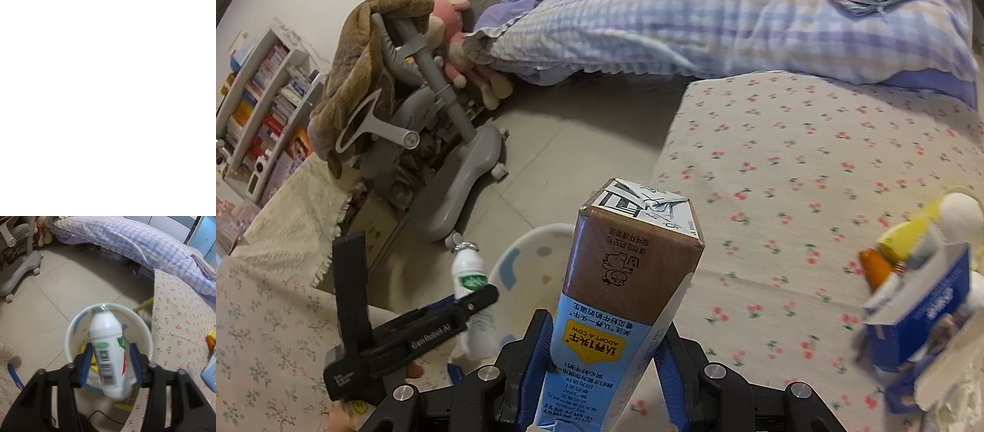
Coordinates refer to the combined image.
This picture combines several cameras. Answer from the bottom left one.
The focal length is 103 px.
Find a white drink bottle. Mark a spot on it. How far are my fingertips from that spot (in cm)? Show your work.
Where the fingertips would meet: pixel (111, 347), depth ≈ 13.1 cm
White drink bottle: pixel (109, 348), depth ≈ 9.6 cm
Forward = object depth - fingertip depth = 9.6 - 13.1 = -3.5 cm
Right of the fingertips ≈ -0.2 cm
Down from the fingertips ≈ -0.8 cm
Total distance = √(forward² + right² + down²) = √((-3.5)² + (-0.2)² + (-0.8)²) = 3.6 cm
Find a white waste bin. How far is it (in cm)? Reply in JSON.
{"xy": [146, 330], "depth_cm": 22.7}
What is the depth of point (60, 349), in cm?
44.2
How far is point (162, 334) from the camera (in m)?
0.223
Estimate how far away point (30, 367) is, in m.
0.357
